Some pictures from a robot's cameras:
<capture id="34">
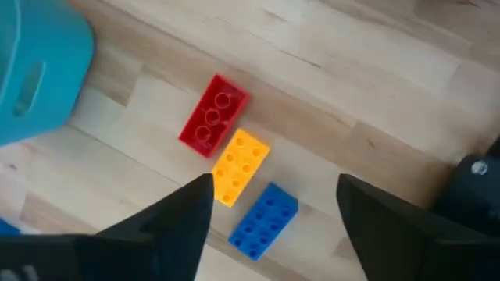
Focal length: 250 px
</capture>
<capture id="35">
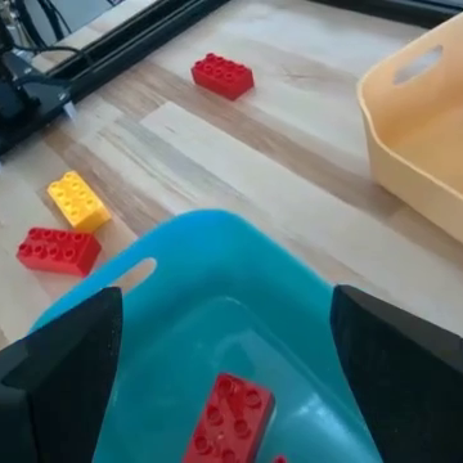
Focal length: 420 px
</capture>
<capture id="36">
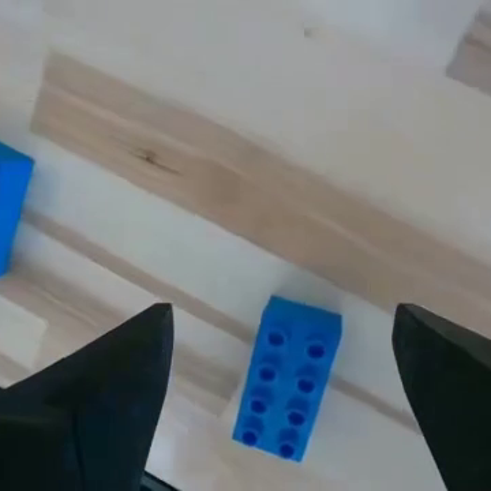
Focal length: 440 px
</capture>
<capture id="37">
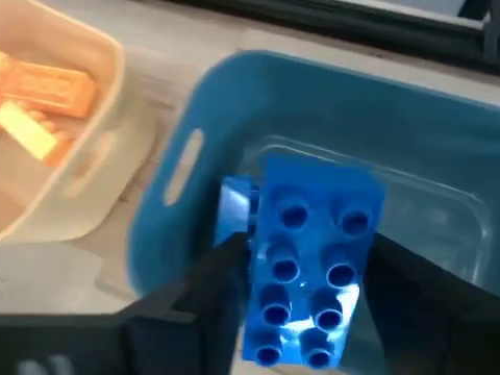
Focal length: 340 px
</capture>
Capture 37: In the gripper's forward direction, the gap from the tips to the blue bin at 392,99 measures 3.8 inches.
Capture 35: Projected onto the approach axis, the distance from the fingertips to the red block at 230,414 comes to 3.2 inches.
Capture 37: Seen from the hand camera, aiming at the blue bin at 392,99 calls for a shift up.
